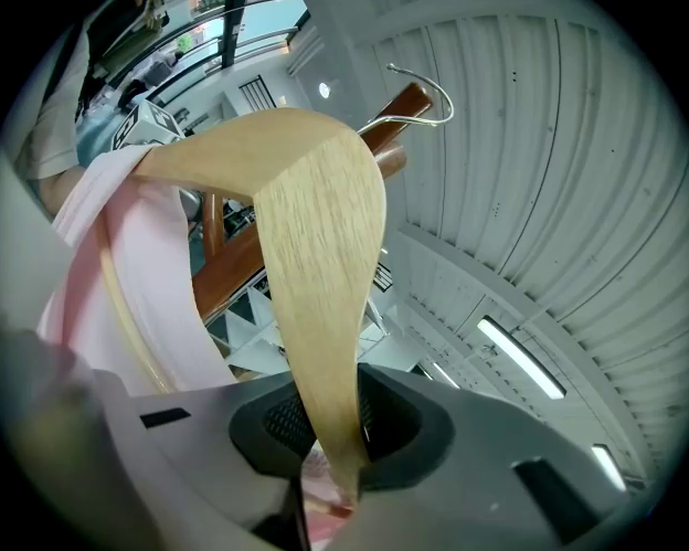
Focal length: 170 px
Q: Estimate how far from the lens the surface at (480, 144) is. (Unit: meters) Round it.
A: 0.7 m.
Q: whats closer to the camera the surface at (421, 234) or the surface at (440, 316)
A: The surface at (421, 234).
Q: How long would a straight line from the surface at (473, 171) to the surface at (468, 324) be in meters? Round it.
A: 2.2 m.
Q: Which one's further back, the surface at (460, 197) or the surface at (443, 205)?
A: The surface at (443, 205).
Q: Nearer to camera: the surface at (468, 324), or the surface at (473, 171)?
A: The surface at (473, 171).
